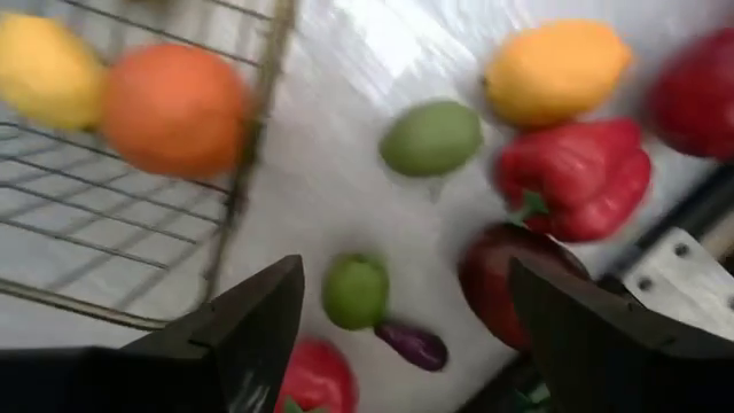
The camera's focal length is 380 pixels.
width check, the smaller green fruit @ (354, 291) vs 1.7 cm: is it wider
yes
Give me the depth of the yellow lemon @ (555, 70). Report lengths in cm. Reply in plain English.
Close to 19 cm.
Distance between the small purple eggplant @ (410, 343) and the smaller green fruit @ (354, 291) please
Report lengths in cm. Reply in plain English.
Looks like 6 cm.
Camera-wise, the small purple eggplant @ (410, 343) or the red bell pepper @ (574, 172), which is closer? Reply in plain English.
That's the red bell pepper.
